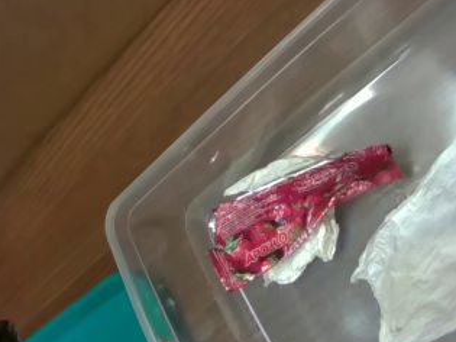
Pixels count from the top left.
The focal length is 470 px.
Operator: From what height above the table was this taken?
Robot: approx. 328 mm
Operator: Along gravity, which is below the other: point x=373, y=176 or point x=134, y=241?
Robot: point x=373, y=176
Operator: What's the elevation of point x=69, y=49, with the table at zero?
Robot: approx. 49 mm
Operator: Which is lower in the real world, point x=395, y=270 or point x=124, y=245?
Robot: point x=395, y=270
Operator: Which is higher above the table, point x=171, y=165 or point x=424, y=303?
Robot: point x=171, y=165
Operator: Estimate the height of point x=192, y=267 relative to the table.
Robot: approx. 0 mm
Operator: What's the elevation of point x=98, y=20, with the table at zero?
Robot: approx. 46 mm
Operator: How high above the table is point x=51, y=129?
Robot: approx. 0 mm
